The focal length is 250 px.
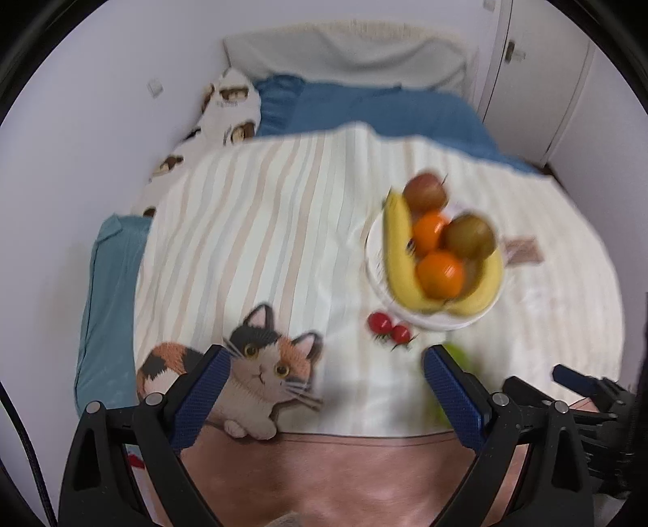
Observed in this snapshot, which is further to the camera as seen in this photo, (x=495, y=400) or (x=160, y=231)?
(x=160, y=231)

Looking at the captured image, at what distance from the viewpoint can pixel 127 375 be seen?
423mm

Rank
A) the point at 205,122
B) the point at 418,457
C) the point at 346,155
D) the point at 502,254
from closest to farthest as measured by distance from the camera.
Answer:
the point at 418,457
the point at 502,254
the point at 346,155
the point at 205,122

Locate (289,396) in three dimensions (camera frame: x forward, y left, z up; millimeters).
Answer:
(209, 35, -115)

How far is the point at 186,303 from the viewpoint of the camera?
253mm

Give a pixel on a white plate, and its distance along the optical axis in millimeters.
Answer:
(374, 264), 281 millimeters

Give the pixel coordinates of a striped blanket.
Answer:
[263,226]

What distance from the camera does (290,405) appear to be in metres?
0.21

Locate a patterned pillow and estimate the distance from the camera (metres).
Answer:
(233, 106), 0.872 metres

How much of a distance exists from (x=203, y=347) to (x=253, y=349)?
0.191ft

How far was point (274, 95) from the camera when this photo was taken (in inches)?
40.65

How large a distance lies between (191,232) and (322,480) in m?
0.34

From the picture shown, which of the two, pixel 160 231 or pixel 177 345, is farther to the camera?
pixel 160 231

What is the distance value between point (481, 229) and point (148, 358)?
412 mm

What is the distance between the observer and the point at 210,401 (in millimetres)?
80

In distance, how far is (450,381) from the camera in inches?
3.11

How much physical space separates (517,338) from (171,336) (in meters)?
0.40

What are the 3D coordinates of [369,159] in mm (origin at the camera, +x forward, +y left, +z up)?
(328, -61, 165)

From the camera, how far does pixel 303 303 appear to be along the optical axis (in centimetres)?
25.8

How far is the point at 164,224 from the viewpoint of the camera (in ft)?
1.02
